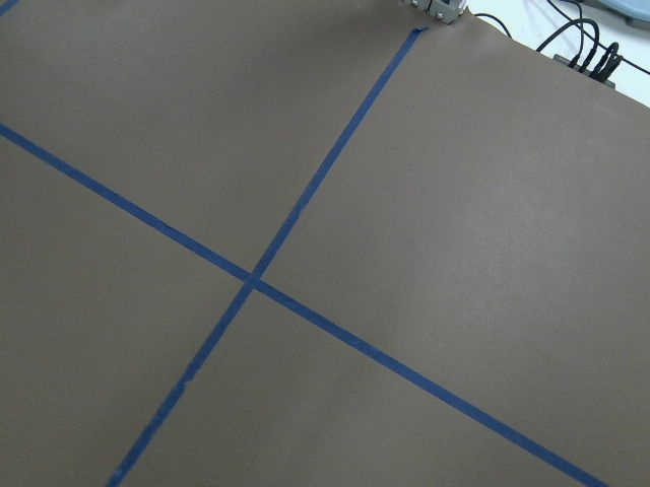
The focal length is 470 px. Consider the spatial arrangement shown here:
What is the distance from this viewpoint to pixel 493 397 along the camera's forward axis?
408mm

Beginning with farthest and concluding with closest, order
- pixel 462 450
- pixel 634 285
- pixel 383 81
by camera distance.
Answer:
pixel 383 81 > pixel 634 285 > pixel 462 450

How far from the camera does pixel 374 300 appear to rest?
1.410 feet

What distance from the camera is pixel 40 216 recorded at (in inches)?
17.10

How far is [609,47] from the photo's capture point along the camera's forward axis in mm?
579

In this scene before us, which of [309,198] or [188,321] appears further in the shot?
[309,198]

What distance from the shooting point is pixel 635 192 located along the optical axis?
0.488 meters

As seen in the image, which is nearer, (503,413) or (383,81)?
(503,413)

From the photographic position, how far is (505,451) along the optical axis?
1.291 ft

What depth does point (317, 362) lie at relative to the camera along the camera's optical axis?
408mm

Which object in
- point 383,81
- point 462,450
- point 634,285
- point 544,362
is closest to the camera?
point 462,450

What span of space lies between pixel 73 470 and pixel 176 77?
379mm

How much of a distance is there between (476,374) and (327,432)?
14.0 cm

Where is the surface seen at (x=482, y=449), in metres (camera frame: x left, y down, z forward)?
(-0.131, 0.174, 0.393)

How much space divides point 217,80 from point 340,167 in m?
0.164

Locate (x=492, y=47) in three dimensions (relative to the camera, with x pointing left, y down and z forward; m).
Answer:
(-0.191, -0.225, 0.540)

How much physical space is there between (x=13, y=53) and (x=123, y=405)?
0.387 m

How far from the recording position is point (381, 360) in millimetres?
412

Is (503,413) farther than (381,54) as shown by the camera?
No

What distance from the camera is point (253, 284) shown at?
42.7 centimetres

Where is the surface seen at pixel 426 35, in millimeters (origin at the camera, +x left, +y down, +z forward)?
(-115, -238, 539)

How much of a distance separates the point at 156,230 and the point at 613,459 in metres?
0.449

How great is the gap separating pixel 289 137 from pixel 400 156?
4.55 inches
